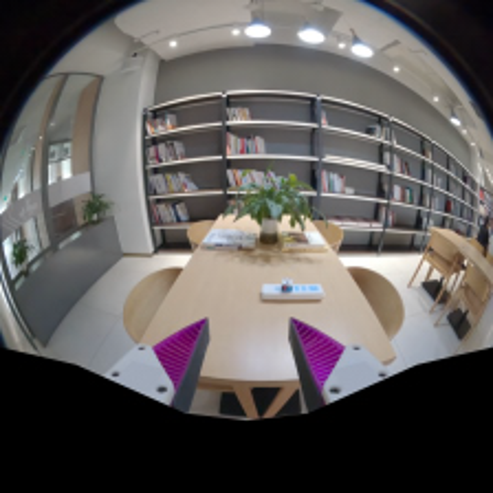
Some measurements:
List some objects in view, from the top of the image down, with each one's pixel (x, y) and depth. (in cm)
- green potted plant: [276, 196]; 86.1 cm
- green potted plant: [97, 205]; 190.9 cm
- wooden chair: [196, 232]; 128.8 cm
- wooden chair: [333, 234]; 126.9 cm
- book: [216, 238]; 96.9 cm
- book: [291, 240]; 91.1 cm
- black metal bookshelf: [397, 243]; 252.6 cm
- white power strip: [269, 291]; 58.4 cm
- wooden chair: [381, 296]; 64.1 cm
- wooden chair: [141, 304]; 66.3 cm

